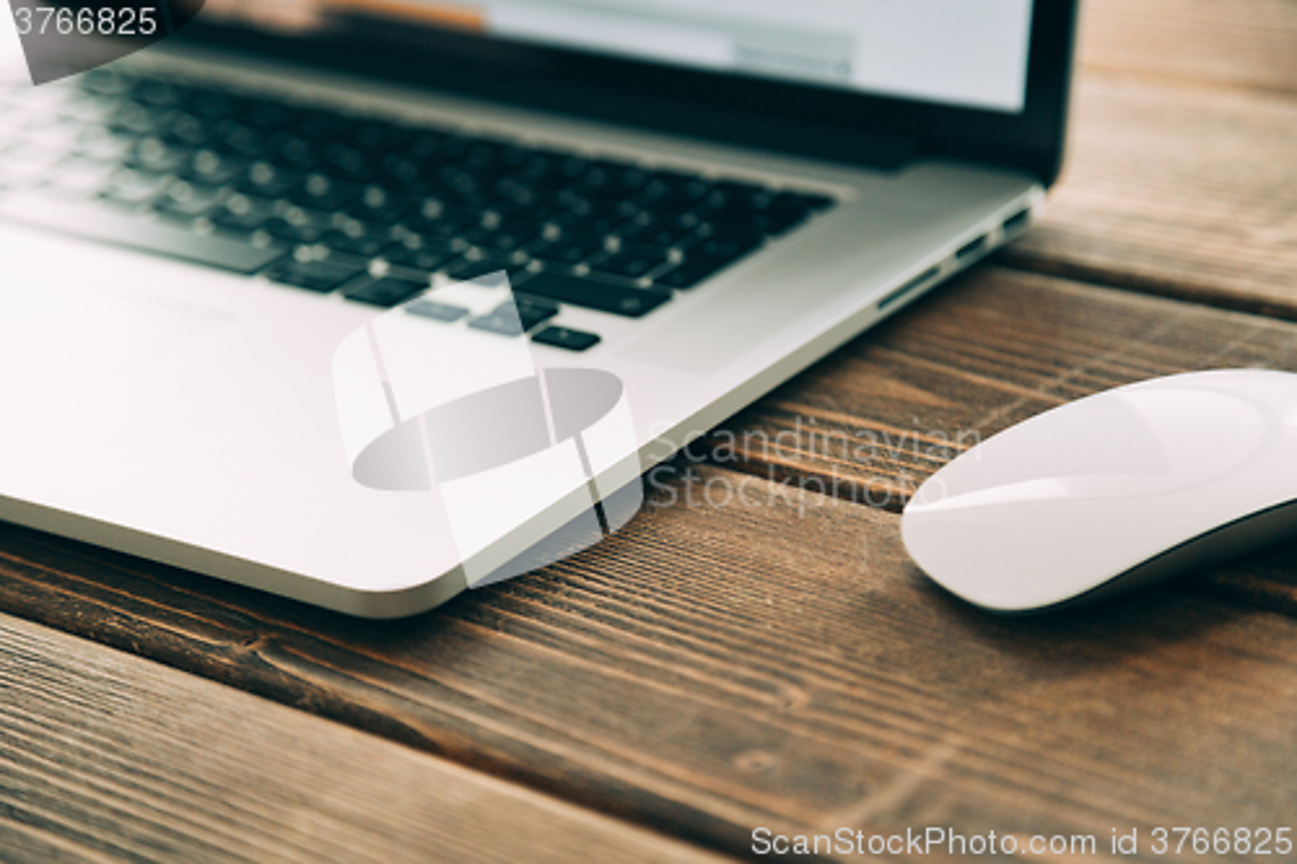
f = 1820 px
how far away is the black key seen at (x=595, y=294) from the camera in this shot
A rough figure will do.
It's about 44 cm away.

